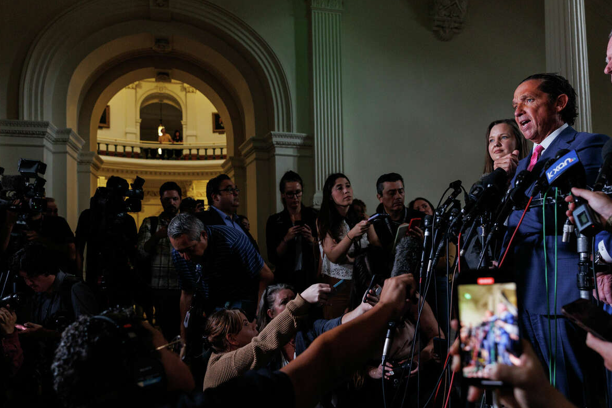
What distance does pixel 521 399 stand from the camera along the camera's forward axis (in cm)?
97

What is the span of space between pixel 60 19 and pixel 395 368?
6.07m

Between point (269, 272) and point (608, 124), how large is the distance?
716cm

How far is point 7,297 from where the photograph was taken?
3063 mm

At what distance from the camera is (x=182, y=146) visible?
60.1 ft

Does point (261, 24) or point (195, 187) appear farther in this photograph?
point (195, 187)

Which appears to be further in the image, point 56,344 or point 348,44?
point 348,44

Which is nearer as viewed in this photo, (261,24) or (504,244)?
(504,244)

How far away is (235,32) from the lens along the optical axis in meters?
7.14

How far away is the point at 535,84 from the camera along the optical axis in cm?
235

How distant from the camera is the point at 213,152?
59.4ft

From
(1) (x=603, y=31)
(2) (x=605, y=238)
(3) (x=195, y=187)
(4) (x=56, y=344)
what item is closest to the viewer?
(2) (x=605, y=238)

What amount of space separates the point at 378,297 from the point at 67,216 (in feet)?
18.5

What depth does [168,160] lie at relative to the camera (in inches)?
705

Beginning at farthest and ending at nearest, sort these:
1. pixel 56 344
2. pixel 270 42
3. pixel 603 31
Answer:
pixel 603 31 > pixel 270 42 > pixel 56 344

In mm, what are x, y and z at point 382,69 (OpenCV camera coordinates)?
(1056, -1852, 7550)

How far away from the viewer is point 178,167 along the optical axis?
1775cm

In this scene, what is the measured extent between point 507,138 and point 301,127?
4.49 metres

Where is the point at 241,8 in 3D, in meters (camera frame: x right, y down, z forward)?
(-0.85, -2.55, 7.15)

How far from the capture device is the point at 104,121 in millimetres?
18633

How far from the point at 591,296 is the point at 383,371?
714mm

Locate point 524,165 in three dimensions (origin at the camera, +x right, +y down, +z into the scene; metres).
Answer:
(0.92, -0.16, 2.31)

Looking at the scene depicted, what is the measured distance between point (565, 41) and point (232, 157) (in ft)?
16.0
